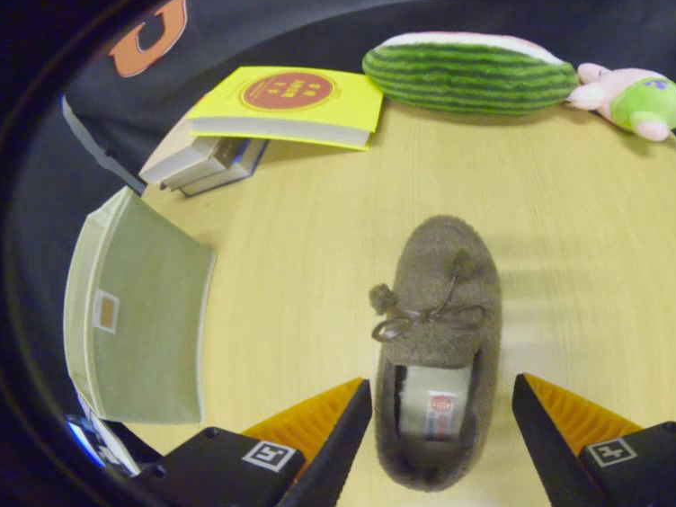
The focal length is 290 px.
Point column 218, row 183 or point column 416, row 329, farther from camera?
Point column 218, row 183
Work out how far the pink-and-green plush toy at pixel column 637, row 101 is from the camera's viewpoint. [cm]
Around 15.3 cm
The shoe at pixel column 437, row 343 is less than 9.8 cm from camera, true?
No
